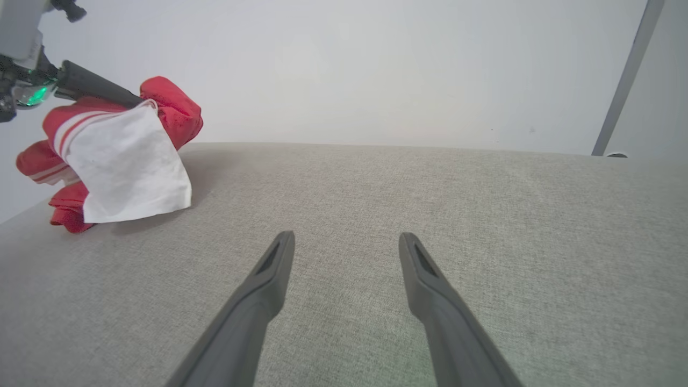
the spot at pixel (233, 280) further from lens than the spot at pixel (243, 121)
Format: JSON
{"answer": false}

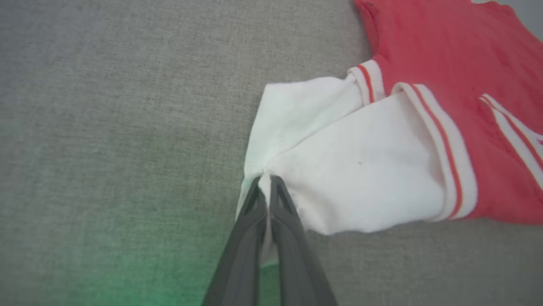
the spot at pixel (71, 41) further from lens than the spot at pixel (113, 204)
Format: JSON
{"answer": true}

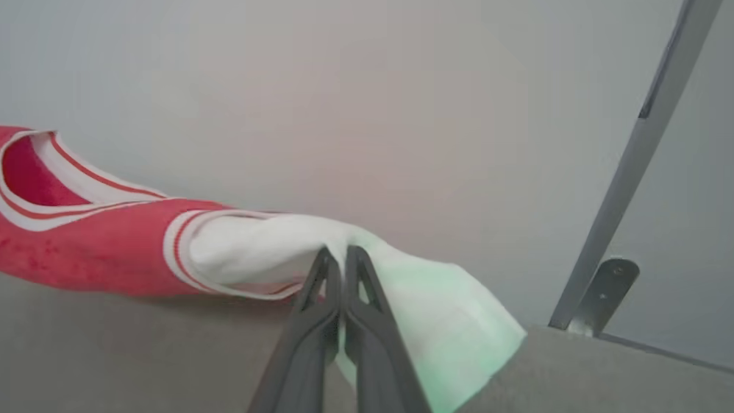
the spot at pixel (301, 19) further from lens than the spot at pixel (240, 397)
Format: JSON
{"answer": true}

